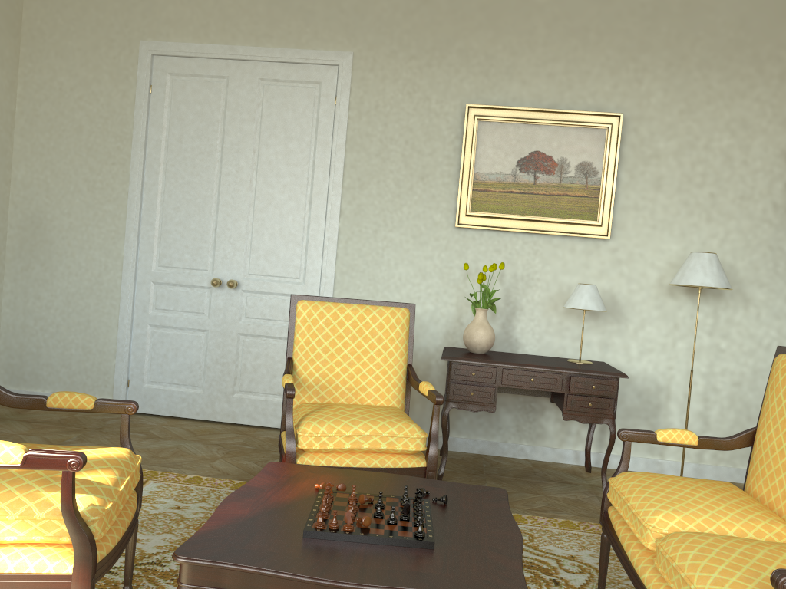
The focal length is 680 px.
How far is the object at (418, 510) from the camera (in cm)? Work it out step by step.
Edge pixels: (417, 497), (418, 518)
Physical span: about 6.4 cm
Apparent span = sqrt((418 - 417)^2 + (518 - 497)^2) = 21 px
Depth = focal length * physical span / apparent span = 680 * 6.4 / 21 = 207.2 cm
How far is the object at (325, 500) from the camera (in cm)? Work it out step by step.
Edge pixels: (329, 485), (322, 516)
Physical span: about 9.3 cm
Apparent span = sqrt((329 - 322)^2 + (516 - 485)^2) = 32 px
Depth = focal length * physical span / apparent span = 680 * 9.3 / 32 = 197.6 cm
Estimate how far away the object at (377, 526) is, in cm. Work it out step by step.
Edge pixels: (307, 516), (434, 527)
Physical span: about 37.9 cm
Apparent span = sqrt((434 - 307)^2 + (527 - 516)^2) = 127 px
Depth = focal length * physical span / apparent span = 680 * 37.9 / 127 = 202.9 cm
